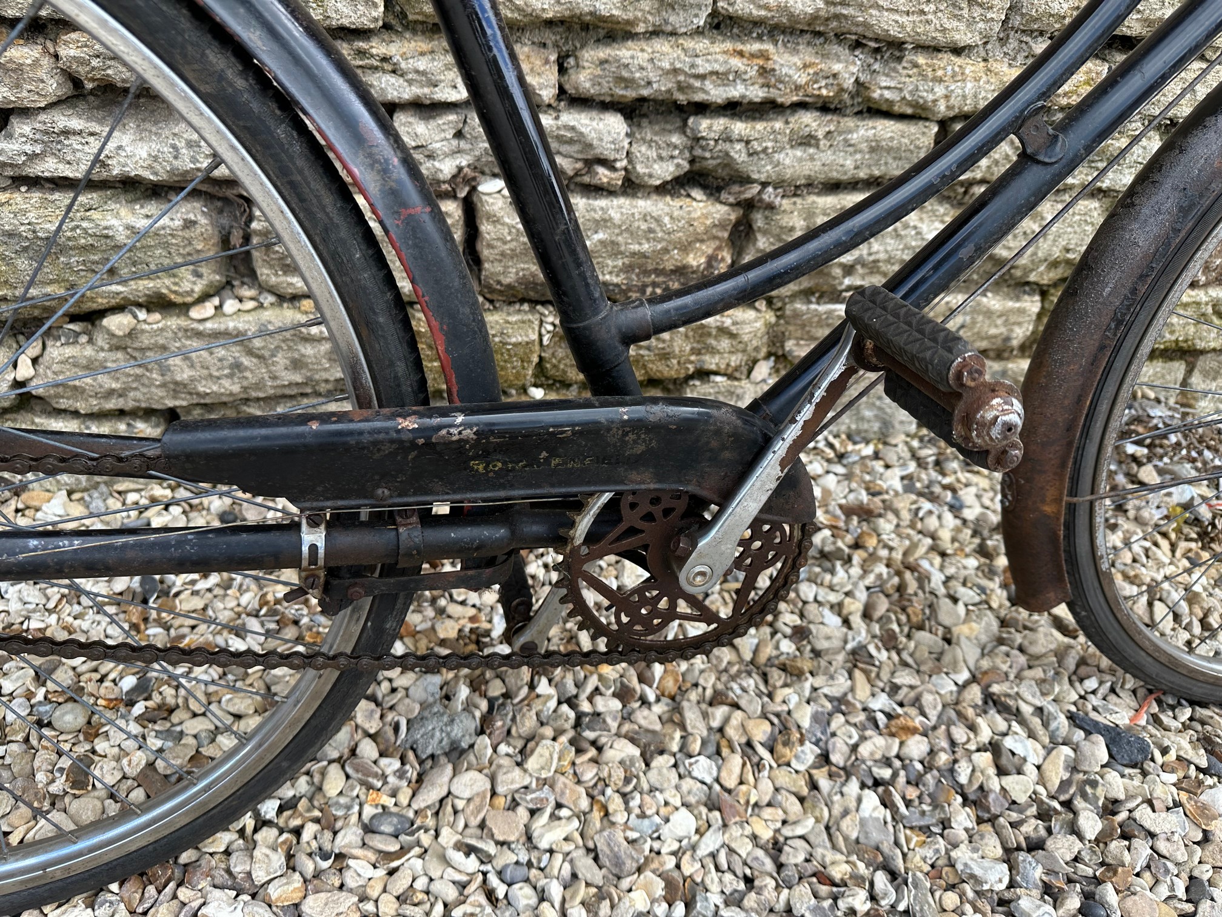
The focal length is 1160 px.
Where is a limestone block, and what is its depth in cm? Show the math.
Position in the image: (192, 370)
Endpoints: (36, 375), (329, 351)
Size in the image = sqrt((329 - 36)^2 + (375 - 351)^2) = 294 px
True size ≈ 23.9 cm
Distance = focal length * true size / size in the image = 1160 * 23.9 / 294 = 94.3 cm
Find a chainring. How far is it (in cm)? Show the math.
Position in the image: (661, 586)
Endpoints: (564, 583), (798, 569)
Size in the image = sqrt((798 - 564)^2 + (583 - 569)^2) = 234 px
True size ≈ 13.8 cm
Distance = focal length * true size / size in the image = 1160 * 13.8 / 234 = 68.4 cm
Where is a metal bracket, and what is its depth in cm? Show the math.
Position in the image: (416, 583)
Endpoints: (325, 595), (508, 569)
Size in the image = sqrt((508 - 325)^2 + (595 - 569)^2) = 185 px
True size ≈ 10.3 cm
Distance = focal length * true size / size in the image = 1160 * 10.3 / 185 = 64.6 cm
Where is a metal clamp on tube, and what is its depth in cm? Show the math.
Position in the image: (313, 553)
Endpoints: (313, 595), (314, 512)
Size in the image = sqrt((314 - 313)^2 + (595 - 512)^2) = 83 px
True size ≈ 4.4 cm
Distance = focal length * true size / size in the image = 1160 * 4.4 / 83 = 61.5 cm
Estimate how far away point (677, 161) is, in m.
0.916
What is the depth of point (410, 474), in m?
0.599
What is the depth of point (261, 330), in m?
0.926
